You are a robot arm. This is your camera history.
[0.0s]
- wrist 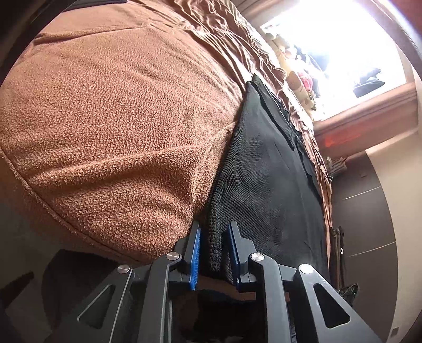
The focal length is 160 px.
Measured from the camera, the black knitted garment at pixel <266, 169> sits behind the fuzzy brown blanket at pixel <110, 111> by 0.141 meters.
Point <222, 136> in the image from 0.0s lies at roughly 0.168 meters from the camera.
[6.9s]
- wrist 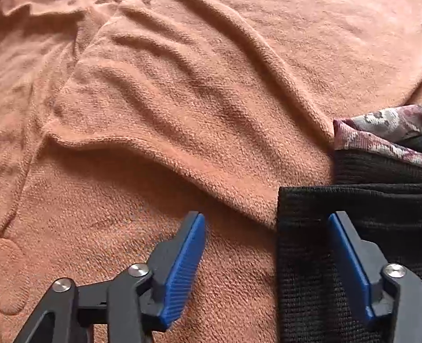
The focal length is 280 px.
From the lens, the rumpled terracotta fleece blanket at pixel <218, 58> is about 0.178 meters away.
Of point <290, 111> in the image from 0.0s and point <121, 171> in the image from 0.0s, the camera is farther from point <290, 111> in the image from 0.0s.
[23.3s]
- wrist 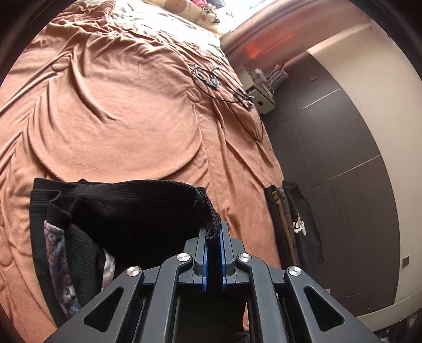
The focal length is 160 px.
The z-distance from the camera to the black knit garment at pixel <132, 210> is 0.124 meters.
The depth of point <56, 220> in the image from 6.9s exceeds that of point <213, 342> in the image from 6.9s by 0.032 meters.
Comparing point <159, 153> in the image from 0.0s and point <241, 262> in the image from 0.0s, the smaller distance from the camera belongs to point <241, 262> in the image from 0.0s.
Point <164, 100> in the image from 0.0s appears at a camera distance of 0.123 meters.
